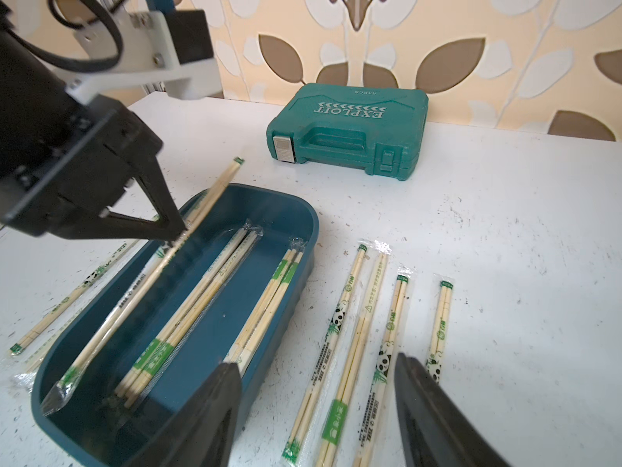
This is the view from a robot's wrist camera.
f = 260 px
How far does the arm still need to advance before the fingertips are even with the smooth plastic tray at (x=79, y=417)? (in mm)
60 millimeters
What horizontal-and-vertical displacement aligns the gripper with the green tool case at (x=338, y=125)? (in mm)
right 39 millimeters and up 40 millimeters
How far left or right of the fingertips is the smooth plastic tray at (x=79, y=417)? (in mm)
left 188 millimeters
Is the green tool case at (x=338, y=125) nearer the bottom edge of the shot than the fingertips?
no
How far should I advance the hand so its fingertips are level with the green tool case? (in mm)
383 millimeters
